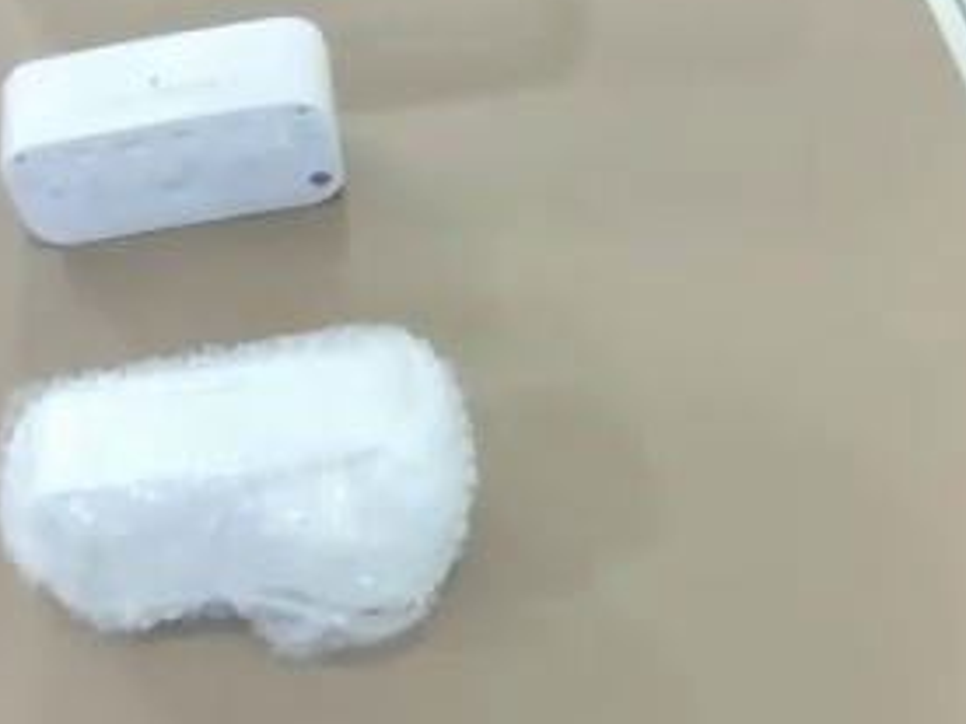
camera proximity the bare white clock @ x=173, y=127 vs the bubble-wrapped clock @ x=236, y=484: the bubble-wrapped clock
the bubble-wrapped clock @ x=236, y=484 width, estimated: 10cm
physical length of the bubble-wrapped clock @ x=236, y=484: 16cm
